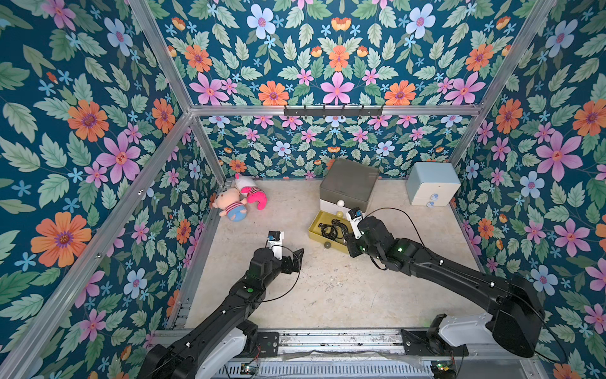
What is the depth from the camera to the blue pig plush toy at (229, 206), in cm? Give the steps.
Opposite edges: (218, 215), (240, 196)
Real size ≈ 12.5 cm
Apparent size = √((240 - 218)² + (215 - 196)²) = 29 px
Focal length ≈ 230 px
Depth = focal length · real size / apparent size = 230 · 12.5 / 29 = 99.1 cm
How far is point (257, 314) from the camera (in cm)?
82.4
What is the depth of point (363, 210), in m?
0.913
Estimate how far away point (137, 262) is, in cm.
71.8
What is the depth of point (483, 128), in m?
0.972
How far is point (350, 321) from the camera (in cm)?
80.4
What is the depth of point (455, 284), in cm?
48.5
